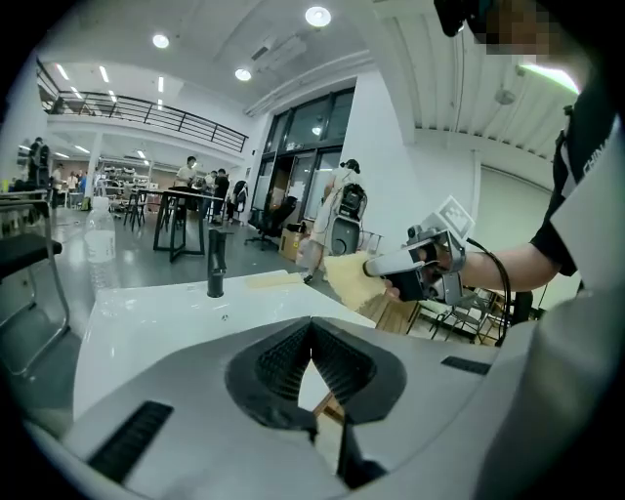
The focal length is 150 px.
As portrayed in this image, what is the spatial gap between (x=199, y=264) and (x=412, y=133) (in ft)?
11.211

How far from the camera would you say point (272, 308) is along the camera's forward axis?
1.295 feet

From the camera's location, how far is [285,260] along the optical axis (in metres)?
2.394

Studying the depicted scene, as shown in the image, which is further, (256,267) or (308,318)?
(256,267)

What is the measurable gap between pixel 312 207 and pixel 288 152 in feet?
6.450

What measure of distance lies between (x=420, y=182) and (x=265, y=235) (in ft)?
9.896

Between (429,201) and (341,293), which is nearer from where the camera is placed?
(341,293)

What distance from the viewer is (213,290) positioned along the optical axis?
33.3 cm

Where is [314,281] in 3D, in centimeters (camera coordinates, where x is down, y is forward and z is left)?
(45.2, 181.9, -5.1)

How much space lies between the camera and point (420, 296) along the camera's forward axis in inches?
7.85

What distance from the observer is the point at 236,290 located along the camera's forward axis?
0.397 metres

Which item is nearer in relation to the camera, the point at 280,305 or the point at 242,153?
the point at 280,305

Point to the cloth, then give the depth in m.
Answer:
[347, 277], 0.198 m

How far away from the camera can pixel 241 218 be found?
15.975 ft

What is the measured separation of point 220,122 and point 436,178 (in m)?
6.636

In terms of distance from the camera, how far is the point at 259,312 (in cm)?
36.7

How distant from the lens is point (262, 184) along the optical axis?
476.2 cm

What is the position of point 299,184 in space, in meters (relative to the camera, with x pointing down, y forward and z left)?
(-1.674, 3.813, 0.312)
